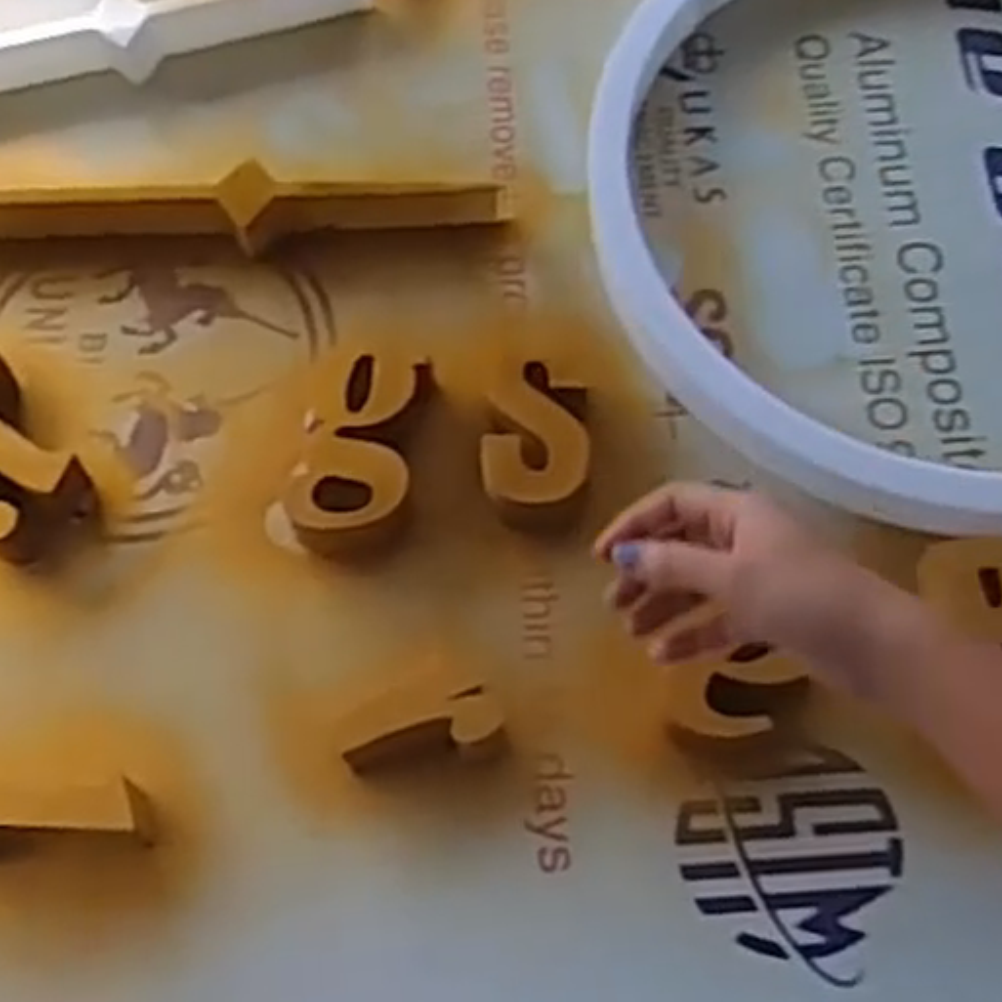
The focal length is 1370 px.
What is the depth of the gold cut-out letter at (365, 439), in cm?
83.3
